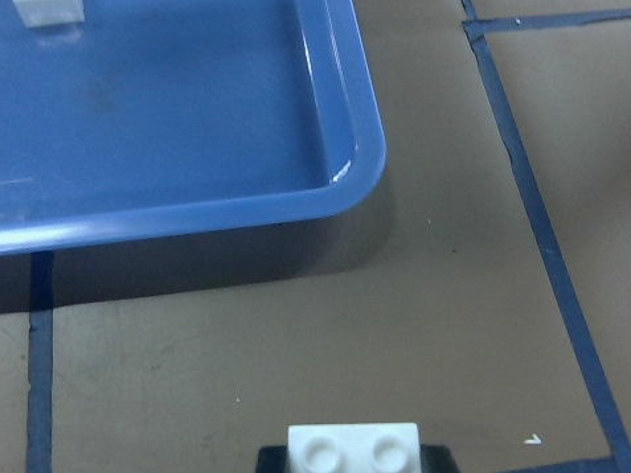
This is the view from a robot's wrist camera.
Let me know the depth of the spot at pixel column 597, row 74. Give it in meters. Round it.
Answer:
0.34 m.
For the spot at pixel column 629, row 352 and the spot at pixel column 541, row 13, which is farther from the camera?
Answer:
The spot at pixel column 541, row 13.
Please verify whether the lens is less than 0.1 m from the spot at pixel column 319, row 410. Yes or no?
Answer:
No.
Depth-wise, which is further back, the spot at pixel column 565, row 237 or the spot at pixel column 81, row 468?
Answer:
The spot at pixel column 565, row 237.
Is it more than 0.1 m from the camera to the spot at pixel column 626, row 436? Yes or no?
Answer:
Yes.
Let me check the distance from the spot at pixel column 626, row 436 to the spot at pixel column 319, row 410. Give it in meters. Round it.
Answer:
0.13 m.
